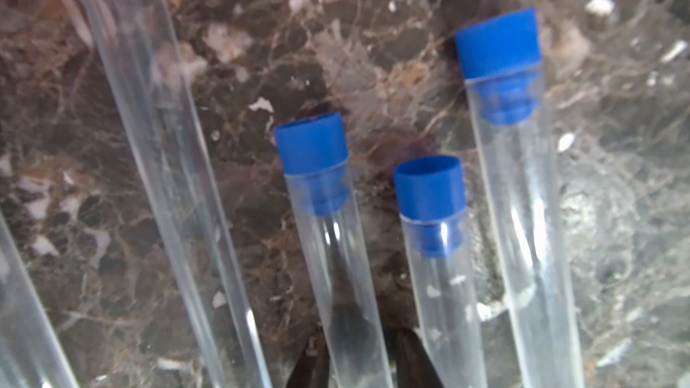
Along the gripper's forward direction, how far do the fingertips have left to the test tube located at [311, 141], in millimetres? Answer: about 7 millimetres
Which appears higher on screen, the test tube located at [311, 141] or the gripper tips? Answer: the test tube located at [311, 141]
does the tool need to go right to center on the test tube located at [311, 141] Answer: nope
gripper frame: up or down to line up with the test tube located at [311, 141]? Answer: up
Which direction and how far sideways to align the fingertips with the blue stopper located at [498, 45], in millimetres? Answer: right 29 millimetres
